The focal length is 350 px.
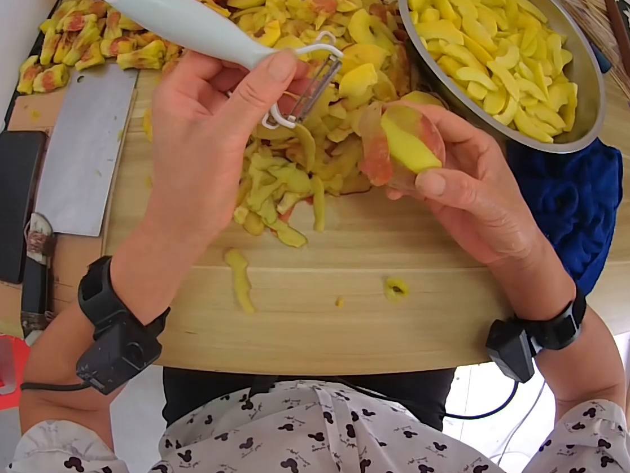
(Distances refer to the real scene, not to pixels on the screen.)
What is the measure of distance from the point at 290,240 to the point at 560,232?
25.9cm

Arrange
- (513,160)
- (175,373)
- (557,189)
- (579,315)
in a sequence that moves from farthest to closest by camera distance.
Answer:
(175,373) → (513,160) → (557,189) → (579,315)

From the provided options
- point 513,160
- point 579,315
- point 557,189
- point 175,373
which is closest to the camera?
point 579,315

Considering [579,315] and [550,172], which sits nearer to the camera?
[579,315]

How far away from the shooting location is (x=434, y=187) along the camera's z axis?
189 mm

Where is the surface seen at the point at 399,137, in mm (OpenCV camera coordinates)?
(48, -56, 188)

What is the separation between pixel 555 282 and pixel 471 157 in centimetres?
12.4

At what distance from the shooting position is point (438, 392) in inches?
19.43

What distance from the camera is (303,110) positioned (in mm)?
208

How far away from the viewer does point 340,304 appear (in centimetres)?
28.6

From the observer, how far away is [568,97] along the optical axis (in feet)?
0.896

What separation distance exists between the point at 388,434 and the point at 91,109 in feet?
1.410

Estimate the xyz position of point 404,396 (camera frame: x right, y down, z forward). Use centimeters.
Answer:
(13.1, 23.3, 45.7)

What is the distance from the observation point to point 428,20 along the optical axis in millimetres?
264

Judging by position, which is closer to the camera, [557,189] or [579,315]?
[579,315]

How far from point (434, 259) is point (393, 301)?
52 mm

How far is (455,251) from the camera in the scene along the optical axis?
0.295m

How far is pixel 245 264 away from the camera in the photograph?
11.19 inches

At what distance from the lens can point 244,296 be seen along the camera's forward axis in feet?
0.923

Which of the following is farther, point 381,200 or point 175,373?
point 175,373

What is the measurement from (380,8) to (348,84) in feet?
0.334

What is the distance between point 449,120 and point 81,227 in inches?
12.47

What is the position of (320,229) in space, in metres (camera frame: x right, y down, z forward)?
(0.005, -0.006, 0.292)
